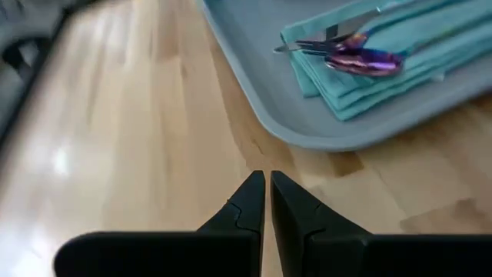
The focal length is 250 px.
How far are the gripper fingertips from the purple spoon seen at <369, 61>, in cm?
15.6
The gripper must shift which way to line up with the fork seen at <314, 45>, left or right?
right
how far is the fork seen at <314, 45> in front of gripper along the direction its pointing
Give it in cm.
16.4
